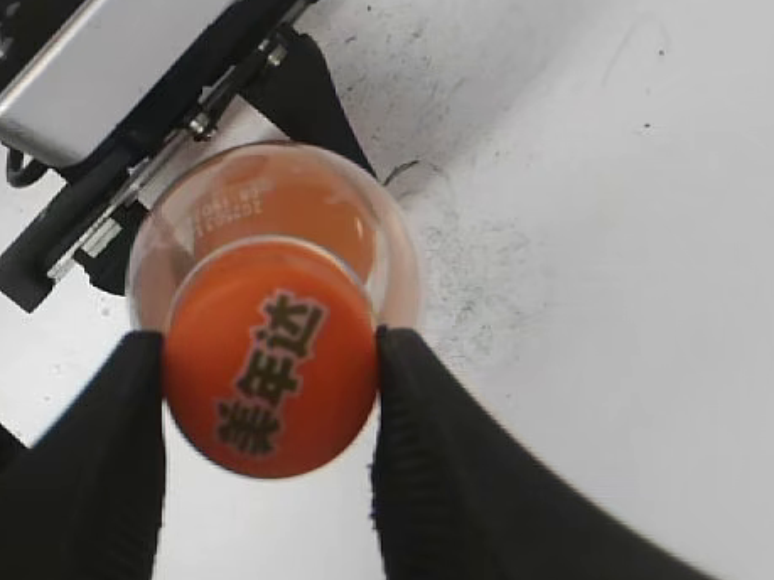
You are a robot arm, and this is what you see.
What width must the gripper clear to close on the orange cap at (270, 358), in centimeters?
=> It's about 2.7 cm across.
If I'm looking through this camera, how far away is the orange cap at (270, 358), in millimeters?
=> Depth: 103 mm.
